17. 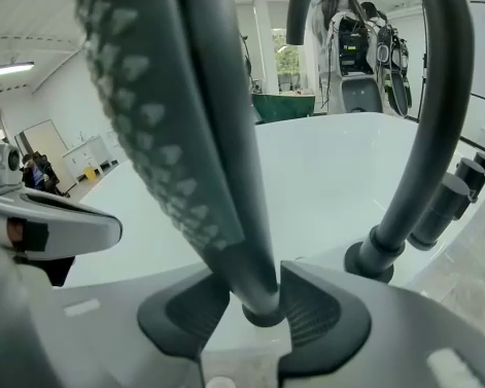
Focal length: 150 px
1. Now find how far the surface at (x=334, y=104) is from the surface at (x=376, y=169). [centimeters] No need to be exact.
53 centimeters
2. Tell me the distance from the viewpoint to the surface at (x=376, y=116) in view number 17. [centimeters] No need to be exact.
63 centimeters
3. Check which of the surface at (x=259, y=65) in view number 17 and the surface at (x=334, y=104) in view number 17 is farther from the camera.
The surface at (x=259, y=65) in view number 17
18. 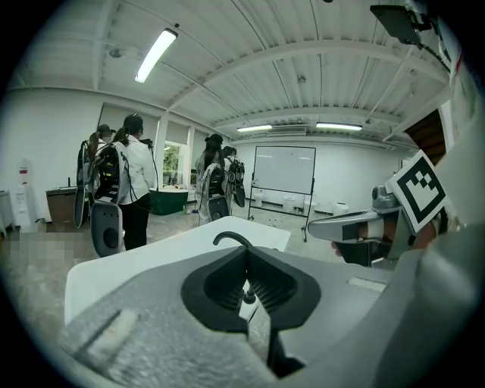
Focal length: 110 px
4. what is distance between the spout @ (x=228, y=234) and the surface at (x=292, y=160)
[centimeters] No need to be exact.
204 centimeters
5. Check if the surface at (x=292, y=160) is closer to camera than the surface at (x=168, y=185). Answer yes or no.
Yes
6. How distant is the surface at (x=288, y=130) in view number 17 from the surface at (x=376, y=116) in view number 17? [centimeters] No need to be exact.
54 centimeters
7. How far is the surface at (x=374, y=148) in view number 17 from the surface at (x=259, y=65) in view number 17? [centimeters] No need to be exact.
279 centimeters
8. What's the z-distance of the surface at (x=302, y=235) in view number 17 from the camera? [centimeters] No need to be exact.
69 centimeters
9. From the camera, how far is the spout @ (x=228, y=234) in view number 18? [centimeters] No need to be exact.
36 centimeters
